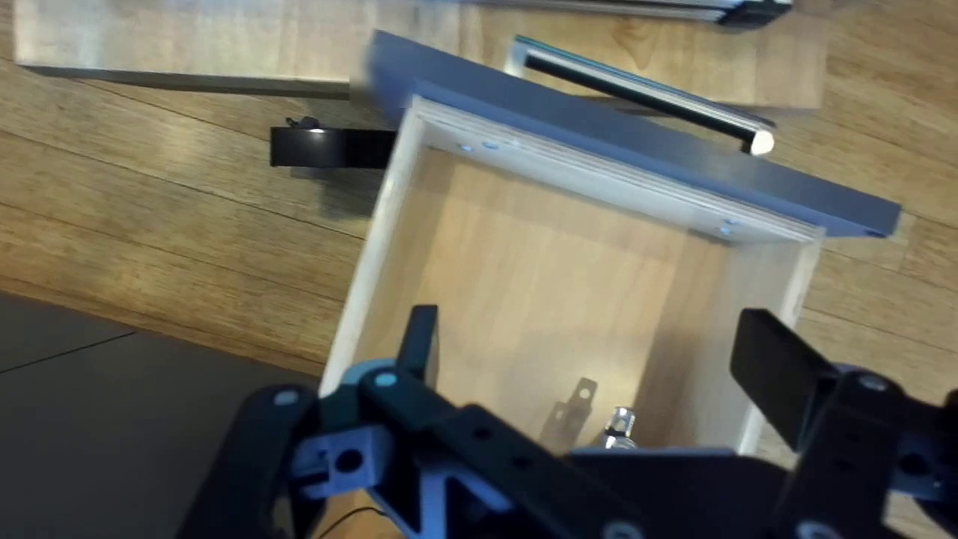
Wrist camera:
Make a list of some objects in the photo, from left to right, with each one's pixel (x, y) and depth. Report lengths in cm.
dark gray cabinet: [108, 429], 66.9 cm
black bracket: [306, 143], 106.9 cm
wooden drawer: [580, 260], 42.4 cm
silver metal object: [617, 430], 39.0 cm
silver metal object: [756, 134], 35.3 cm

